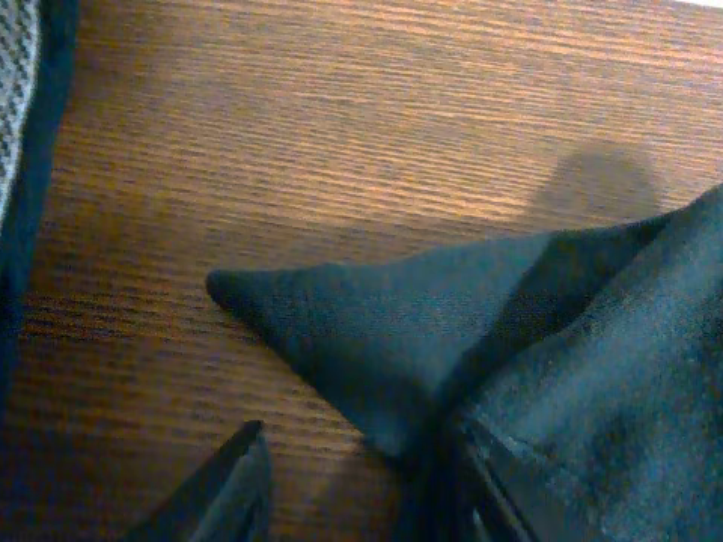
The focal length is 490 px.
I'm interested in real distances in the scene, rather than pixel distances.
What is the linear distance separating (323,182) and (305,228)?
0.014 meters

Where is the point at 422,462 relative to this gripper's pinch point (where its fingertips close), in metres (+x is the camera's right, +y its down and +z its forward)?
(0.013, 0.006, 0.007)

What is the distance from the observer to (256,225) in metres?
0.124

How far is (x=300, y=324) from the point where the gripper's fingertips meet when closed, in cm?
2.9

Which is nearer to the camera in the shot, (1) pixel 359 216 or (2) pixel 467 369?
(2) pixel 467 369

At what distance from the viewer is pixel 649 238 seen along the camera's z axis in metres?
0.119

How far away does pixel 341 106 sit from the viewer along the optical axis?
0.138 m

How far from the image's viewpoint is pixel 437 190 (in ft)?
0.432

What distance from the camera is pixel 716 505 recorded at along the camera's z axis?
3.79 inches

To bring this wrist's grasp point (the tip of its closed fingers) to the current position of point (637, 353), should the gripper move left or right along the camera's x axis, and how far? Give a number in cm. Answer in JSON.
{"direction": "right", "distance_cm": 6.0}

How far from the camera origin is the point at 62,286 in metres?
0.114

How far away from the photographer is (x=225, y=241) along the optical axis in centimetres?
12.2

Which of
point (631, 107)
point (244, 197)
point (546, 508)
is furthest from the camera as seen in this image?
point (631, 107)

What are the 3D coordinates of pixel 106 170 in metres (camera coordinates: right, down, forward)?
(-0.065, -0.026, 0.125)

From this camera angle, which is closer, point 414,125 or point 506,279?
point 506,279

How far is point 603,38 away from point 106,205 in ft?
0.515

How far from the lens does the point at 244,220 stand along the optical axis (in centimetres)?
12.4

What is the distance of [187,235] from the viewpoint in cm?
12.1

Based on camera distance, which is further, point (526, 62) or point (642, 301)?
point (526, 62)

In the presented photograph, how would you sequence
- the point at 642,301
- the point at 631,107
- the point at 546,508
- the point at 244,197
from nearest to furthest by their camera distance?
the point at 546,508 < the point at 642,301 < the point at 244,197 < the point at 631,107

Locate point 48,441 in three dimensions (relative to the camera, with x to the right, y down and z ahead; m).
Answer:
(-0.066, 0.036, 0.103)

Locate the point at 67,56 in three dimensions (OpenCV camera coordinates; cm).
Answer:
(-7.8, -5.7, 12.9)

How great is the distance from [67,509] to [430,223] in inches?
4.07

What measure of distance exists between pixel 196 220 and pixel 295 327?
0.130ft

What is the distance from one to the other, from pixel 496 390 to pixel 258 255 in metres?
0.064

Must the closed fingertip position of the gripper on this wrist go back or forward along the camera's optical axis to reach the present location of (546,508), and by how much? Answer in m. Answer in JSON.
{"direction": "back", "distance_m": 0.038}
